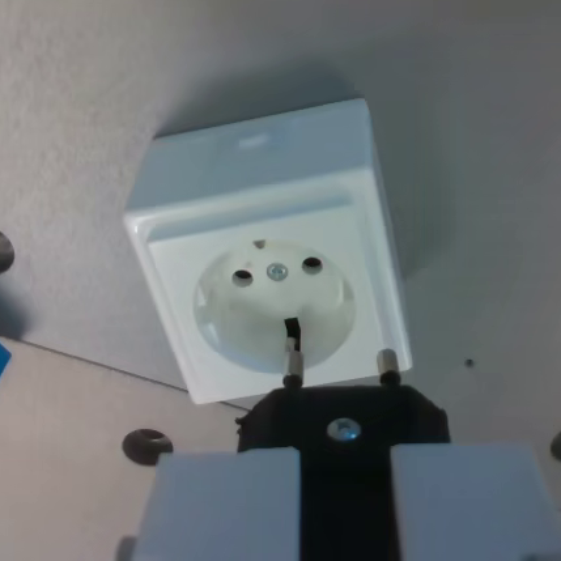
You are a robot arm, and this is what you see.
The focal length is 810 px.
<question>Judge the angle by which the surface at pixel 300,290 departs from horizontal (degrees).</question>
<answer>approx. 14 deg</answer>
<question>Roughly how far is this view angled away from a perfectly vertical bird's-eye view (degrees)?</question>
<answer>approx. 33 deg</answer>
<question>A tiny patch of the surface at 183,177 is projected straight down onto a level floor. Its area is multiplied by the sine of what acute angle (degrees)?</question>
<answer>approx. 3 deg</answer>
